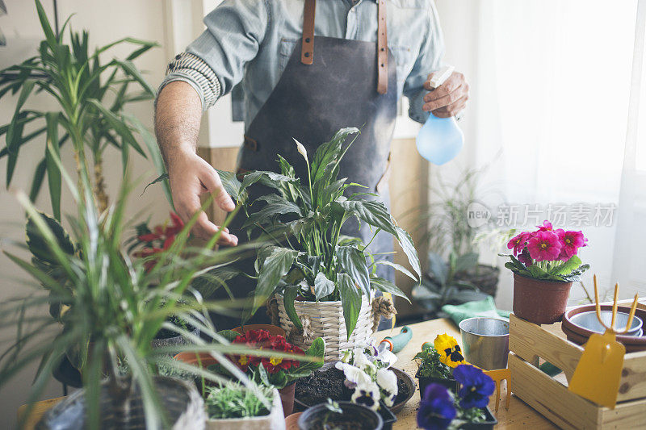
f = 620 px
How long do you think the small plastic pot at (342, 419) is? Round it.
approx. 0.13 m
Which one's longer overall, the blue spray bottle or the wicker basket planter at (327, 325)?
the blue spray bottle
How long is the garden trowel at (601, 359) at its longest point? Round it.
approx. 0.19 m
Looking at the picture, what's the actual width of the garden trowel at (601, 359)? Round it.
approx. 0.07 m
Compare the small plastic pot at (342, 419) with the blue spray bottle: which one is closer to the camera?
the small plastic pot
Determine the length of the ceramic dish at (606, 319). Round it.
approx. 0.13 m
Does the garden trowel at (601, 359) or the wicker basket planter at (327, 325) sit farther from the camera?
the wicker basket planter
